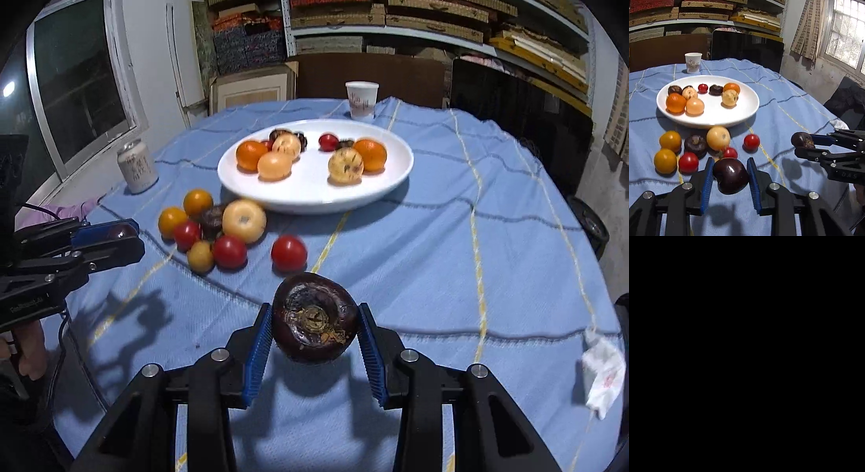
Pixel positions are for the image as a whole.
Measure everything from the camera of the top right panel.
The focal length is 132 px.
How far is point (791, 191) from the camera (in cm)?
18.2
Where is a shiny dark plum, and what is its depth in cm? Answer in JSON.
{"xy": [730, 175], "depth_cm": 10.3}
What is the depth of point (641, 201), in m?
0.06
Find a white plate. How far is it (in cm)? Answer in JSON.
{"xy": [708, 118], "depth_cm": 28.4}
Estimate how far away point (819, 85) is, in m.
1.23
